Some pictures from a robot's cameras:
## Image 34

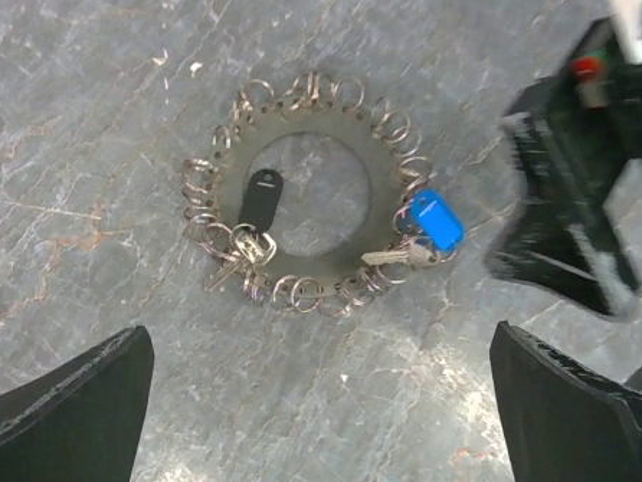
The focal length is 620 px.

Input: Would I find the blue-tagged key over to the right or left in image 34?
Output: right
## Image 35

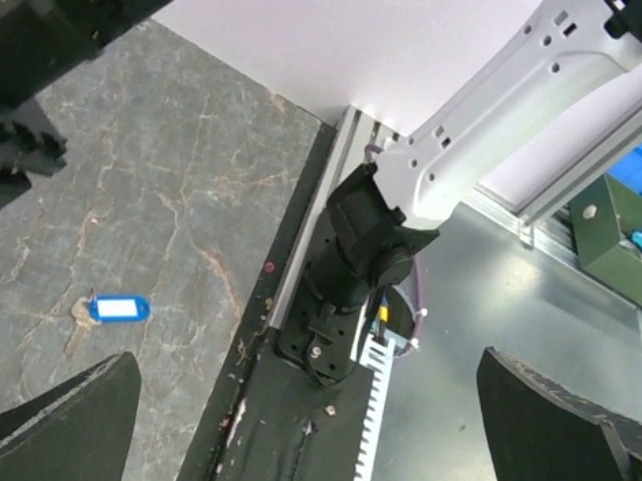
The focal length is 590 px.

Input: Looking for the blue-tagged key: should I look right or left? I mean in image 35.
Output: left
